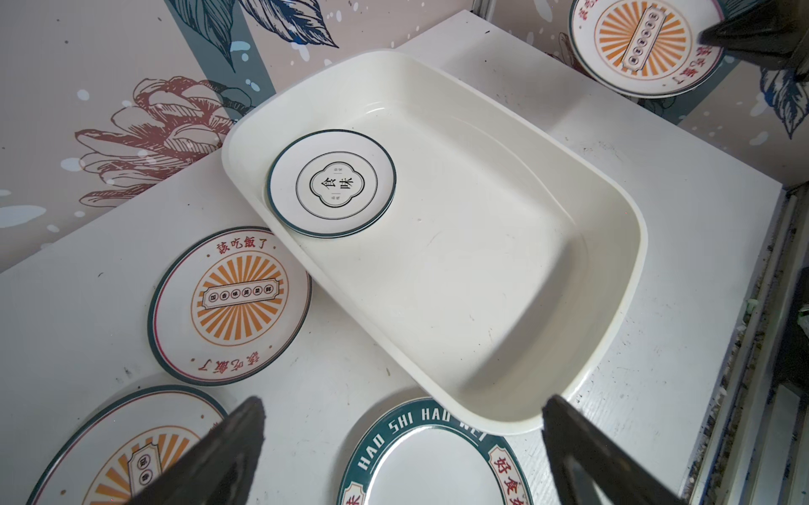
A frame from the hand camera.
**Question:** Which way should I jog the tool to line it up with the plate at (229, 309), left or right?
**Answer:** left

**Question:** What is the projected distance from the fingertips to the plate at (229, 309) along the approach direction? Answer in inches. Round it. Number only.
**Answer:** 8

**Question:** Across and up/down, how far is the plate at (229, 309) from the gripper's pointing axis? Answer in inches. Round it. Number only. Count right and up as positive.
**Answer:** (-8, -5)

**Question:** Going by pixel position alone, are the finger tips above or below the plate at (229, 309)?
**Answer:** below

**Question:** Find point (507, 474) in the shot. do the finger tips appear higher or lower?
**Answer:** higher

